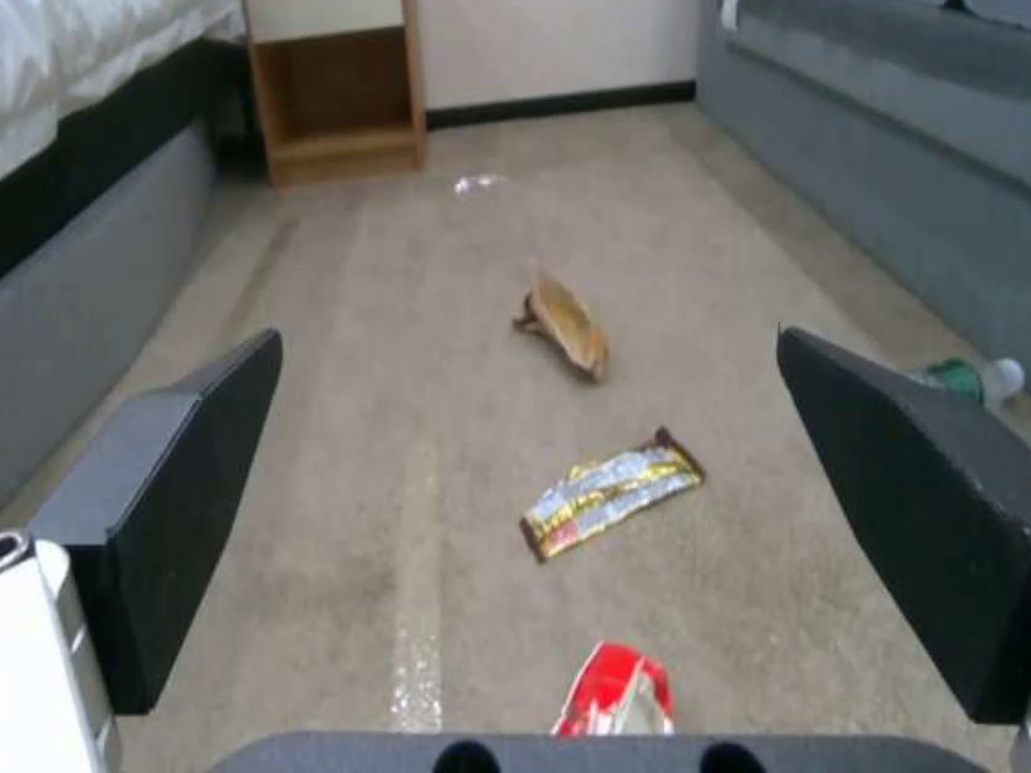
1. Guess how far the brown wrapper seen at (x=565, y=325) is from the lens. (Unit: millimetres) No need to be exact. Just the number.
854
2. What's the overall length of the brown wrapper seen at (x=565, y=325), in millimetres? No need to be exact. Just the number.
151
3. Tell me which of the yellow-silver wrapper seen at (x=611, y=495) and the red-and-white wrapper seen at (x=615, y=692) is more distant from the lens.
yellow-silver wrapper
